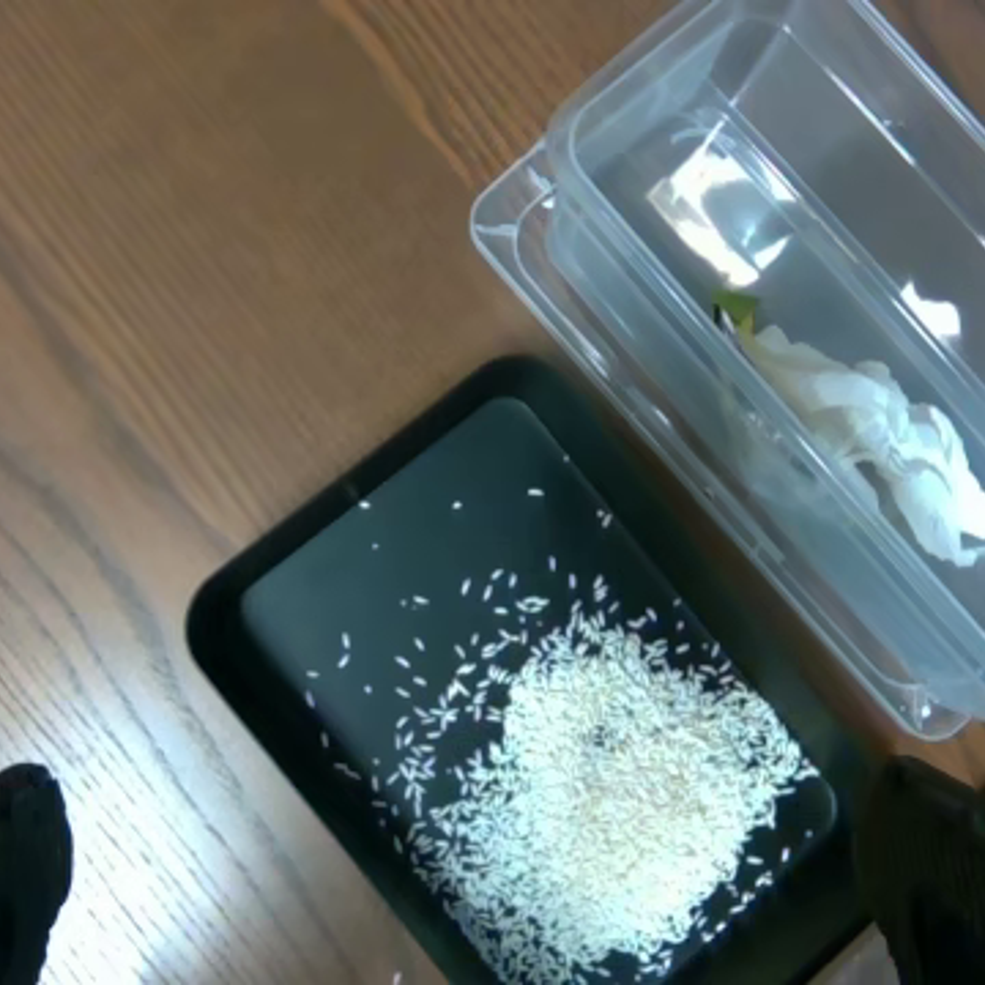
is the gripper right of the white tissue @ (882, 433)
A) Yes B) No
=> B
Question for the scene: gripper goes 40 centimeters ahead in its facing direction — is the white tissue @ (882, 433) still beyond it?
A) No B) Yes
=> A
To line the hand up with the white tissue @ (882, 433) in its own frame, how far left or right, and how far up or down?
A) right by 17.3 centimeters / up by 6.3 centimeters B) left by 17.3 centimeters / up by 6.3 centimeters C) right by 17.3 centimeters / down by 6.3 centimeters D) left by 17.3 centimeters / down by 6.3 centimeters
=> C
